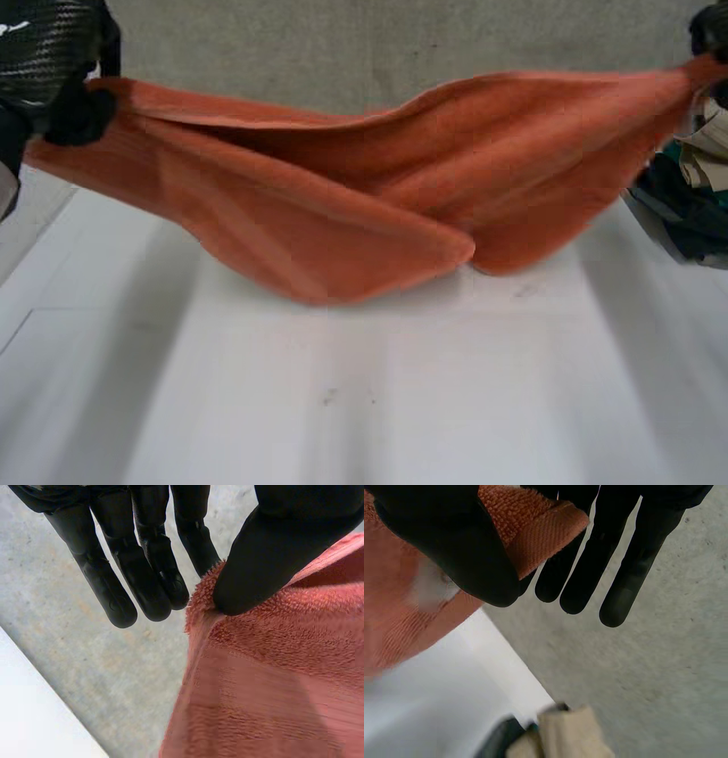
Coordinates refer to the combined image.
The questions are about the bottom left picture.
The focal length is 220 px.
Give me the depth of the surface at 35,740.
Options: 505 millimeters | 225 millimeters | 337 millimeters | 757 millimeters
505 millimeters

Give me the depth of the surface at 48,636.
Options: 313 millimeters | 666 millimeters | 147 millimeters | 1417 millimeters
666 millimeters

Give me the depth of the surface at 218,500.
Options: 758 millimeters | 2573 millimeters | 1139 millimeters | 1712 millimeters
758 millimeters

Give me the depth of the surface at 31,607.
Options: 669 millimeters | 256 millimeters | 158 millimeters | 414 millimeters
669 millimeters

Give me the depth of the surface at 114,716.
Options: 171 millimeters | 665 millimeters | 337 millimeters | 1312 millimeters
665 millimeters

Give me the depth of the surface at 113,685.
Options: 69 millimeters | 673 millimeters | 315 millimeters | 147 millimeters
673 millimeters

